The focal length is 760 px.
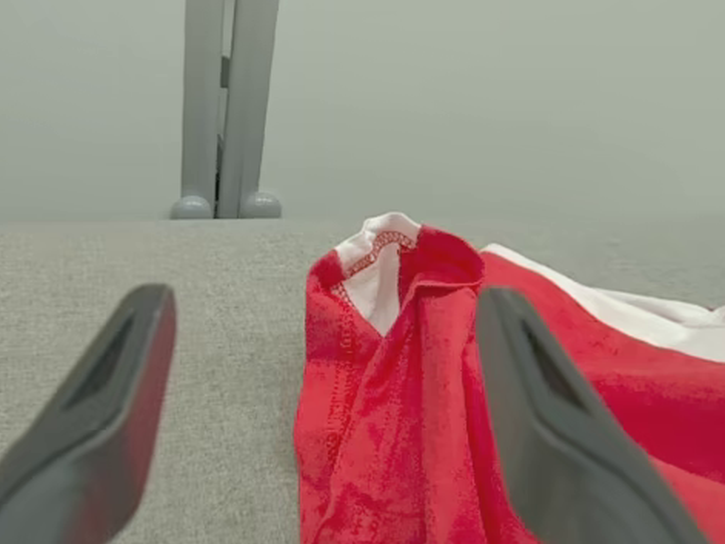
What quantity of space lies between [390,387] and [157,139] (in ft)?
1.560

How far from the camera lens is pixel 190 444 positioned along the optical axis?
25.7 cm

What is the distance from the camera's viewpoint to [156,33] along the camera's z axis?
615 mm

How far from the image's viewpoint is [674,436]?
242 mm

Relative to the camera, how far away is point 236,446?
0.850 ft

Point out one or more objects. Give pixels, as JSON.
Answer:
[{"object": "shorts", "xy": [673, 480]}]

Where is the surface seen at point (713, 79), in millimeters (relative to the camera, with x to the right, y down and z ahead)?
(385, -212, 851)

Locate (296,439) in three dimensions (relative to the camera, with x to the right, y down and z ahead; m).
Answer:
(-0.022, 0.056, 0.251)

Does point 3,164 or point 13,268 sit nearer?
point 13,268

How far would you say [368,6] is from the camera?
0.670 meters

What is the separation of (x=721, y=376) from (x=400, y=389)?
0.327ft

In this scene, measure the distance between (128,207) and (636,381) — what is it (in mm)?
543

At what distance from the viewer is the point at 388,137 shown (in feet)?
2.456

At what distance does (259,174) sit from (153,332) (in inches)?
25.36

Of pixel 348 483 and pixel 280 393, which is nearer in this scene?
pixel 348 483

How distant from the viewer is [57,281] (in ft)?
1.099

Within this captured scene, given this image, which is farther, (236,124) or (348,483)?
(236,124)

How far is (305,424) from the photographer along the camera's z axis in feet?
0.832
